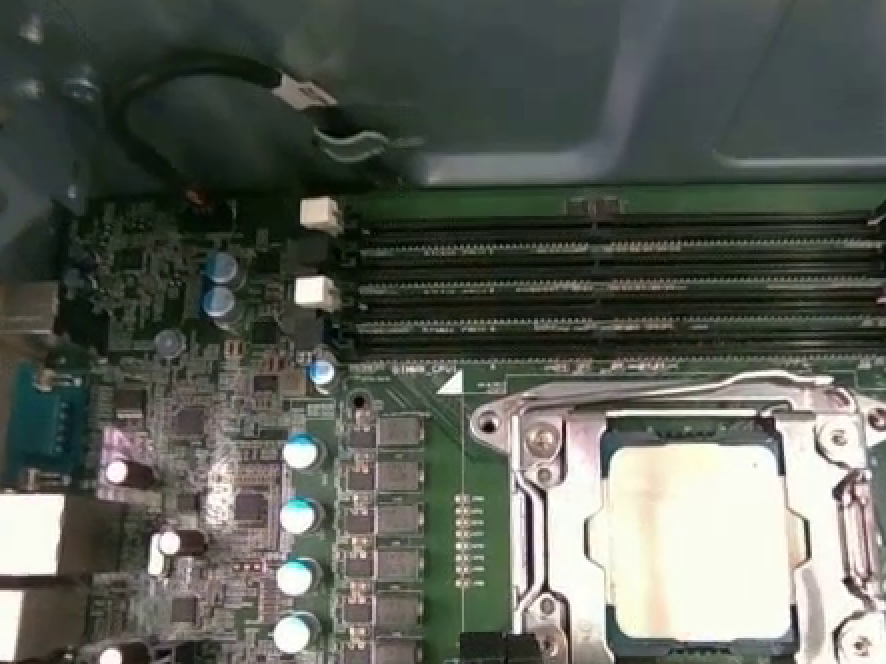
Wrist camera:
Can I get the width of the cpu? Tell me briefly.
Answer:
1.7 in wide.
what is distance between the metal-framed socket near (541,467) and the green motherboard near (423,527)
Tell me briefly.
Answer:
approx 1.2 in
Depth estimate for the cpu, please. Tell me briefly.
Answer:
Roughly 7.0 in from the viewpoint.
